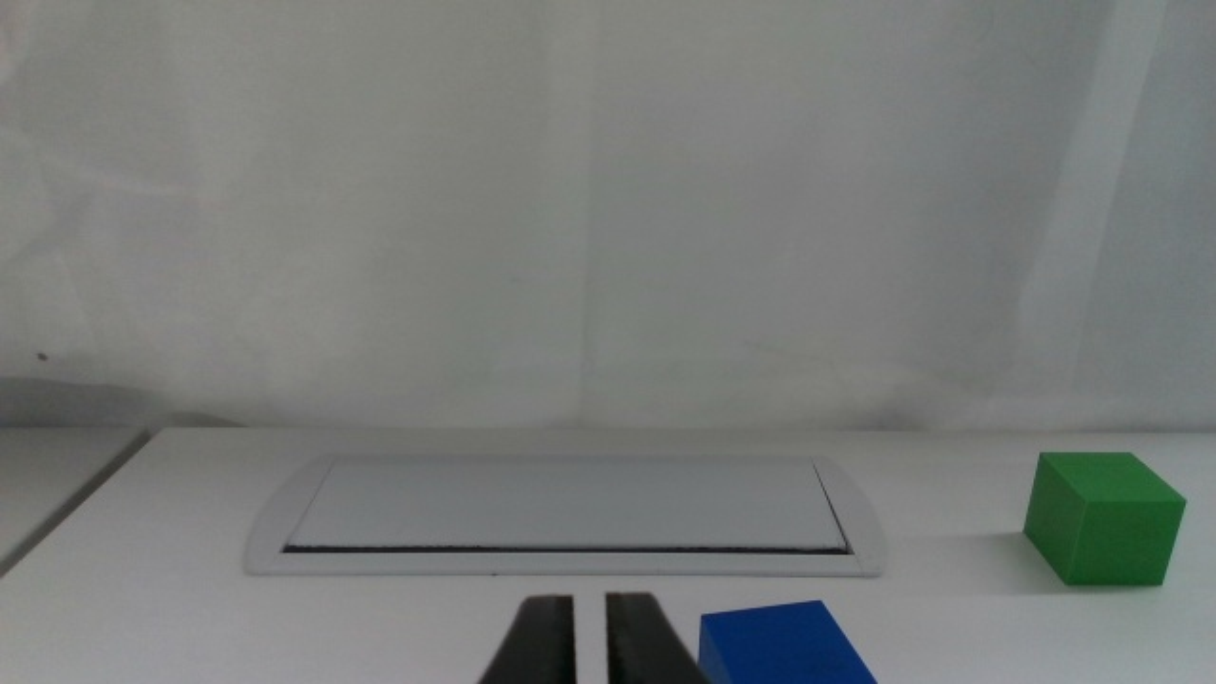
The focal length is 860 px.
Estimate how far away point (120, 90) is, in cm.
48.9
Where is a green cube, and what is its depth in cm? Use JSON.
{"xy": [1104, 517], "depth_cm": 40.9}
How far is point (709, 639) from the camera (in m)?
0.32
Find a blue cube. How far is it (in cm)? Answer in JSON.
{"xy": [783, 643], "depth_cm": 31.4}
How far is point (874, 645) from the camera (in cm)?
39.5
